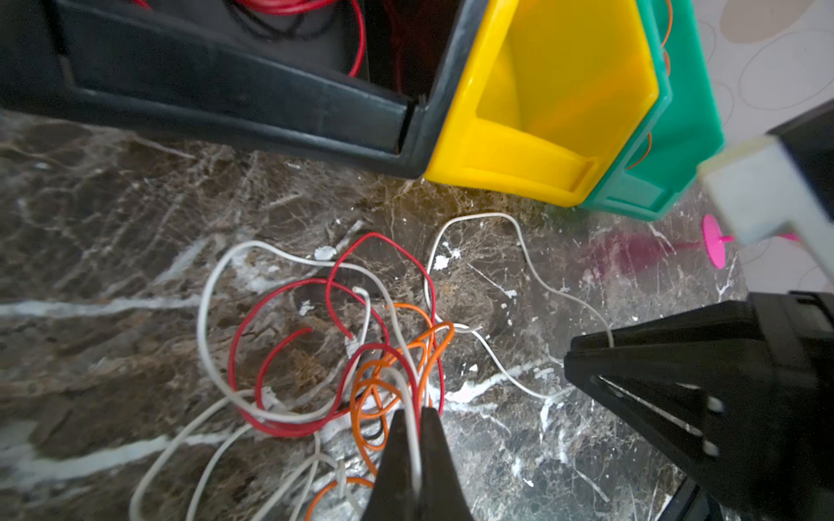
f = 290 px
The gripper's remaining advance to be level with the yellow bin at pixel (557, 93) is 0.16 m.
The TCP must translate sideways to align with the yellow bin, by 0.09 m to the right.
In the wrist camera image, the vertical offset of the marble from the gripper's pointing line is 0.06 m up.
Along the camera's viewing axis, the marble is 0.10 m out.
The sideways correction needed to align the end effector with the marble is 0.10 m to the left.
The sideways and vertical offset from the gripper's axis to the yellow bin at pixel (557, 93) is 0.09 m to the right and 0.09 m up.
